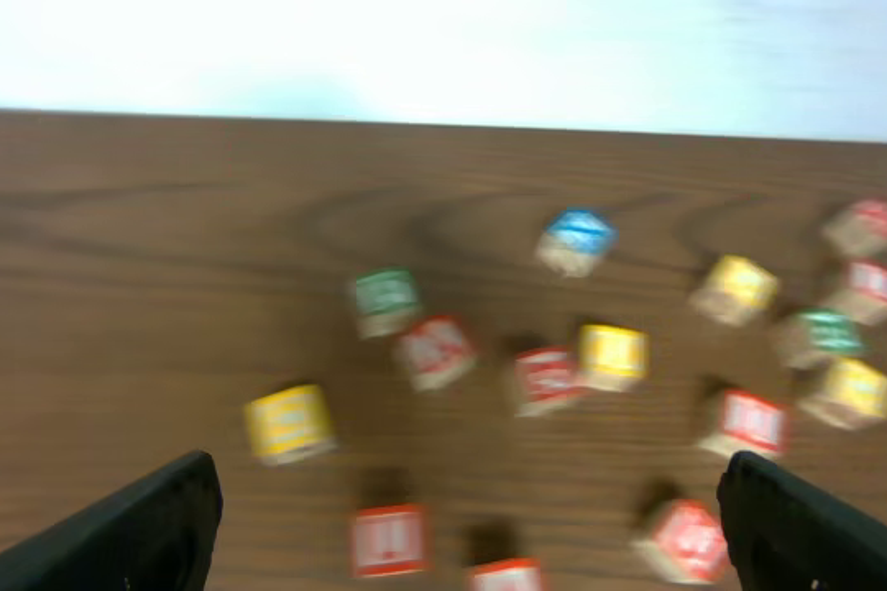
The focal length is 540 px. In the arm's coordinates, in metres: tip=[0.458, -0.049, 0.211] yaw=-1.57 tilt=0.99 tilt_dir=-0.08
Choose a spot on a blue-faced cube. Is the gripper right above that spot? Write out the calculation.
Blue-faced cube: pixel (577, 240)
Where the gripper would land: (413, 560)
Offset right in the image ~ 0.097 m
Offset up in the image ~ 0.194 m
Image right, in the arm's axes = (cos(yaw), sin(yaw)) = (cos(-1.57), sin(-1.57)) = (0.001, -1.000)
Image up, in the arm's axes = (-sin(yaw), cos(yaw)) = (1.000, 0.001)
Move = offset right * image right + offset up * image up = 0.097 * (0.001, -1.000) + 0.194 * (1.000, 0.001) = (0.194, -0.097) m
New position = tip + move = (0.458, -0.049) + (0.194, -0.097) = (0.652, -0.146) m
Length of the move = sqrt(0.194**2 + (-0.097)**2) = 0.217 m
Lined up (within 0.02 m)? 0.217 >= 0.02, so no
